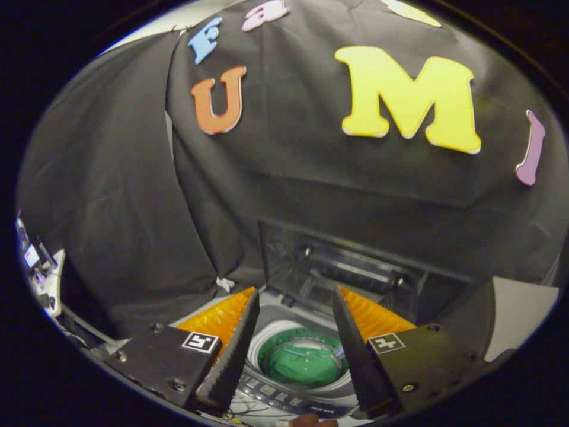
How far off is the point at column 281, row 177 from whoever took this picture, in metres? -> 0.625 metres.
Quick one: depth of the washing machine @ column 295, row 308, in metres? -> 0.354 metres.
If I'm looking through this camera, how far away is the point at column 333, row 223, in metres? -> 0.611 metres.
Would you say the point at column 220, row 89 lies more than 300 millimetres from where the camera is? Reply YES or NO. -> YES.
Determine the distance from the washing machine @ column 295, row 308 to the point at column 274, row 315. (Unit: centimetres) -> 5.6 centimetres.
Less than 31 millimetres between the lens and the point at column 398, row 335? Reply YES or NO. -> NO.
